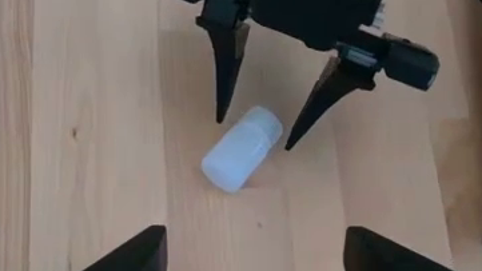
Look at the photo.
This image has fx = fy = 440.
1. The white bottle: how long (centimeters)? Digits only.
6.9
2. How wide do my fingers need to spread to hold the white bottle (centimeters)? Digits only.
3.4
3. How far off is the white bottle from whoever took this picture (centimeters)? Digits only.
31.2
